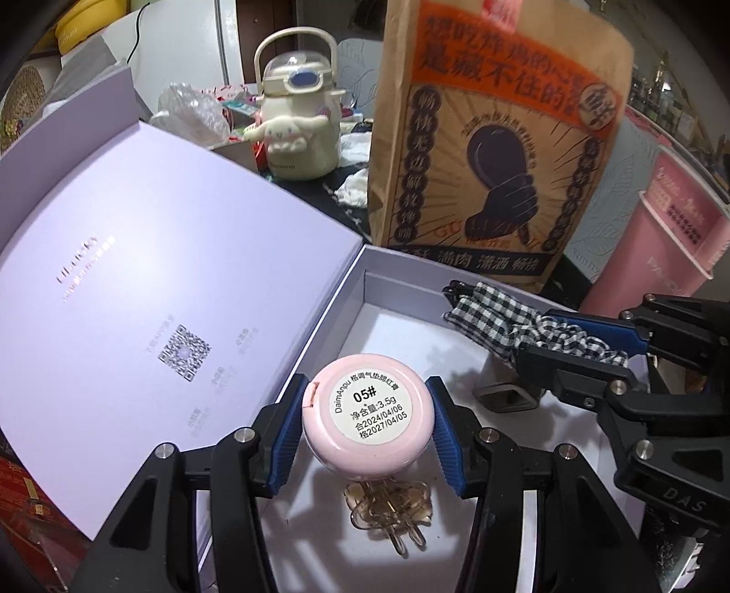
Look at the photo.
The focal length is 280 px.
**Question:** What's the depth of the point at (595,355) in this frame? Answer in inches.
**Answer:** It's about 3.6 inches away.

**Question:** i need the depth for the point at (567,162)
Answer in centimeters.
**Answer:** Depth: 12.3 centimeters.

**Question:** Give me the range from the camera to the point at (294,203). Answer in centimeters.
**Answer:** Somewhere near 15.9 centimeters.

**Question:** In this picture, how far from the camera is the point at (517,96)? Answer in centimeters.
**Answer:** The depth is 9.7 centimeters.

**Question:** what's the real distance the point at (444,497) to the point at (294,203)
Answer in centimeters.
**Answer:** Roughly 19.8 centimeters.

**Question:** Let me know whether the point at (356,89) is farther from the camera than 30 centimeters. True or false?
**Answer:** True.

